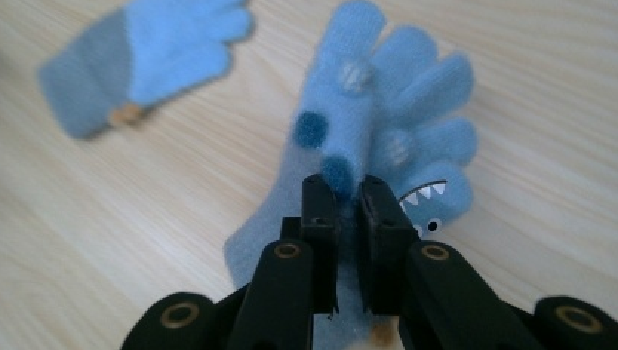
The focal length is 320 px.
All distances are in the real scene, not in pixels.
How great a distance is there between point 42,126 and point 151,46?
0.09 meters

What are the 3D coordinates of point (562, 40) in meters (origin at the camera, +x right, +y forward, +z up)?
(0.132, 0.166, 0.070)

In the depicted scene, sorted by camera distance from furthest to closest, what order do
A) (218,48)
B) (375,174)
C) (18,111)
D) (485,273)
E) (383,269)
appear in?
(18,111) > (218,48) > (485,273) > (375,174) > (383,269)

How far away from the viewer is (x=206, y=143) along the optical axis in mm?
187

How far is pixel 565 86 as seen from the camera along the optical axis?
161 mm

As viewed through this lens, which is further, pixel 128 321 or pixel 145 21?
pixel 145 21

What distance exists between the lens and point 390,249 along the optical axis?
7.1cm

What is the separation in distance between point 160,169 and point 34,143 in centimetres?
9.4

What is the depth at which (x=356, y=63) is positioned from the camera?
0.302 ft

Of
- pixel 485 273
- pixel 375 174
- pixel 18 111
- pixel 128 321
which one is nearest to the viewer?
pixel 375 174

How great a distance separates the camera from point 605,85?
0.518ft

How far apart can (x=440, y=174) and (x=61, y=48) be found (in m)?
0.26

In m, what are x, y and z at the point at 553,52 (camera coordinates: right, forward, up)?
(0.127, 0.166, 0.063)

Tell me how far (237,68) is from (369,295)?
16.2 centimetres

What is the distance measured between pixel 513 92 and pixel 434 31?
53 mm

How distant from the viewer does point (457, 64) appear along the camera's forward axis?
0.314 ft

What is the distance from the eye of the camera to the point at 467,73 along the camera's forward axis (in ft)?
0.32

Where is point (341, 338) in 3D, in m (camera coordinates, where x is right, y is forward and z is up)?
(0.009, 0.084, -0.043)

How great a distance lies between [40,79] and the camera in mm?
218

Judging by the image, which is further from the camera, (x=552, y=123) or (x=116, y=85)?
(x=116, y=85)

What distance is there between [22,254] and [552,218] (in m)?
0.29

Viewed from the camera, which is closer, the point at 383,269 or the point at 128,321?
the point at 383,269

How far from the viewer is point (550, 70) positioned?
164mm
